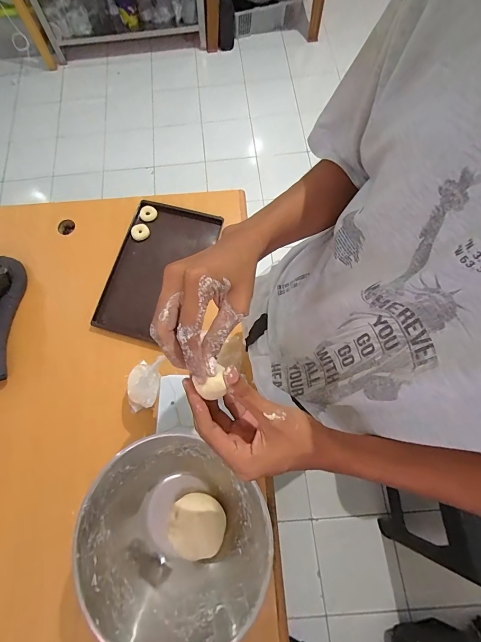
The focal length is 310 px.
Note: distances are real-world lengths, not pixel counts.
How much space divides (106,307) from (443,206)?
702 mm

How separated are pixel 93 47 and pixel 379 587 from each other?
2999 millimetres

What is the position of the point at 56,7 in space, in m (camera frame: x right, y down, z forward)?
(-0.993, -1.696, 1.485)

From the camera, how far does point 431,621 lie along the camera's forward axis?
4.021ft

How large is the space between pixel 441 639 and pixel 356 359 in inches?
54.16

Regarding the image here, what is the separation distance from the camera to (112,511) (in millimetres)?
479

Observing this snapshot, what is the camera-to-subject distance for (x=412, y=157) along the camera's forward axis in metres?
0.22

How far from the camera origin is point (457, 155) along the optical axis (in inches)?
7.58

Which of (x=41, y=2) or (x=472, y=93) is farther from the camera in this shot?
(x=41, y=2)

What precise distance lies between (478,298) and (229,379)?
19.1 centimetres

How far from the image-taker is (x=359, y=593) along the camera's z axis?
4.128 feet

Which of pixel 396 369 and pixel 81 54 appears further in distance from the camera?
pixel 81 54

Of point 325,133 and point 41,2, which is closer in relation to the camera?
point 325,133

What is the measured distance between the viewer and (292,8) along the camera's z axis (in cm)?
195.9

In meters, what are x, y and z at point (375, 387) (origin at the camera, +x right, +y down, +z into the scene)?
(0.118, 0.056, 0.298)

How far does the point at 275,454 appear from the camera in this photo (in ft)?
0.96

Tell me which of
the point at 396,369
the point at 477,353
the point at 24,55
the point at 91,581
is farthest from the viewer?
the point at 24,55

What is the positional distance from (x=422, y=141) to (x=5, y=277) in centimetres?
82.5

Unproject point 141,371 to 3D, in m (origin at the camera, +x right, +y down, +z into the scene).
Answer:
(-0.205, 0.099, 0.633)

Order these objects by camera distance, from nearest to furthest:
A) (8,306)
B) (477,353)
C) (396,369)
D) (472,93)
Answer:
(472,93) → (477,353) → (396,369) → (8,306)

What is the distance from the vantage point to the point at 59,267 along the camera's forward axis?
783mm

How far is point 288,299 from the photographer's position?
438 millimetres

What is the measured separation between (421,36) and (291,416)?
30.4 cm
